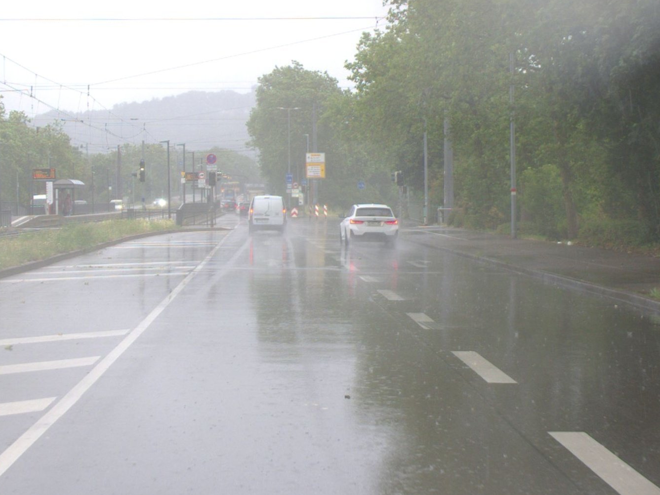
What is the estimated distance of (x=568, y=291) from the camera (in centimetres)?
1857

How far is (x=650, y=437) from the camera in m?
18.4

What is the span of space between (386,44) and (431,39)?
50 cm

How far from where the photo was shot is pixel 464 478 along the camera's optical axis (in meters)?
18.6

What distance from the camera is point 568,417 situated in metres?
18.4

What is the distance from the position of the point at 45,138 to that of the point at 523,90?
5.33 metres

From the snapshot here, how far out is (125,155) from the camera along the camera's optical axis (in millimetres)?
18722

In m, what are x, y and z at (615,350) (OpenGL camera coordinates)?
(3.09, -1.10, -18.40)

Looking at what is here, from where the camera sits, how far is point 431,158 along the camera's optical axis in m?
18.7

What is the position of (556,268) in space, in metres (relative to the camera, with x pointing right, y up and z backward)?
(2.48, -0.22, -18.61)

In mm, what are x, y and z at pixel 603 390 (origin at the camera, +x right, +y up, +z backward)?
(2970, -1543, -18499)

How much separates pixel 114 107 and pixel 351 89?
2611 millimetres

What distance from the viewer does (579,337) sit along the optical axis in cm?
1848

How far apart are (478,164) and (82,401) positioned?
7079 millimetres

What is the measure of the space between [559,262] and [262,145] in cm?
350

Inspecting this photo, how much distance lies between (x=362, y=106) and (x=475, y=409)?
352cm

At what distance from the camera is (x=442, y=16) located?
18.6 meters

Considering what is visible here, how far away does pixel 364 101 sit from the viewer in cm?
1862
